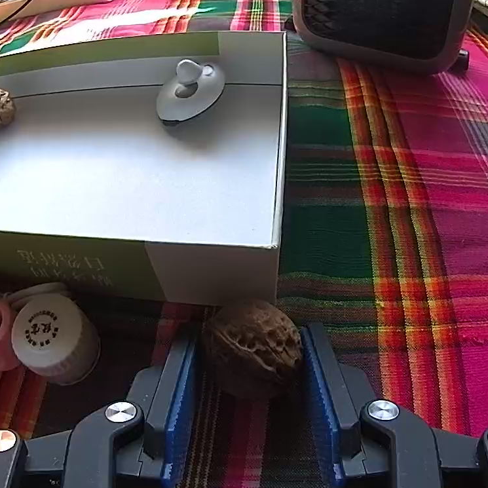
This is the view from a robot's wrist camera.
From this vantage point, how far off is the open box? 0.12 m
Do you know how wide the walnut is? 0.03 m
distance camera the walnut 0.10 m
